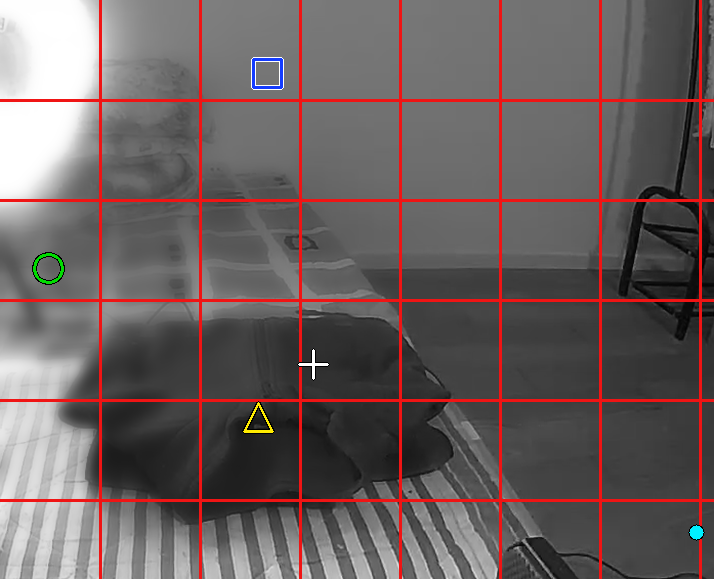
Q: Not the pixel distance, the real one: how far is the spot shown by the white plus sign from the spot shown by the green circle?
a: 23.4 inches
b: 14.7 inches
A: a
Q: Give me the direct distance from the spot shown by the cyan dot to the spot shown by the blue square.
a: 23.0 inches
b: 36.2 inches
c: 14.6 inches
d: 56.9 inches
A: d
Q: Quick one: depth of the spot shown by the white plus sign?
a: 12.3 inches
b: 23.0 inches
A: b
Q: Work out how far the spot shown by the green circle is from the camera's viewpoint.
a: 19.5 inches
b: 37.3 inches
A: b
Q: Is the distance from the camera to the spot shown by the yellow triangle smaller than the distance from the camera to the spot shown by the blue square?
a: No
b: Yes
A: b
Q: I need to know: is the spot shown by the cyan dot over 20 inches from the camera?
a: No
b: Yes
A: b
